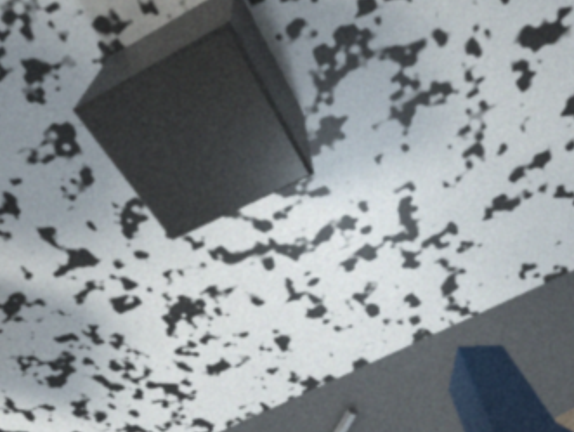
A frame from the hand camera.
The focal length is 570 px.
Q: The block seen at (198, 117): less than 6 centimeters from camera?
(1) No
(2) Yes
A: 1
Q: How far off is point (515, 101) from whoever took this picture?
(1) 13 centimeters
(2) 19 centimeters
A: 2
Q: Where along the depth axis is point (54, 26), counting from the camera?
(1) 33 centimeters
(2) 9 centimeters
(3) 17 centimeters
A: 3
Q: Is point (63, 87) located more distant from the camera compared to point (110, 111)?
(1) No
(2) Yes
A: 2
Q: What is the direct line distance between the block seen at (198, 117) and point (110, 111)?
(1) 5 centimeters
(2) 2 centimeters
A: 2
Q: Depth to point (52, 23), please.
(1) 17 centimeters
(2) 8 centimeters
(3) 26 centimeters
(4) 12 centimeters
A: 1
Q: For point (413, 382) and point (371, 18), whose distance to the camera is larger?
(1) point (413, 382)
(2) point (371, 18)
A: 1
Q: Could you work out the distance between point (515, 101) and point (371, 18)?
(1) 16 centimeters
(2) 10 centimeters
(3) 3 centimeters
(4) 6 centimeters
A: 4
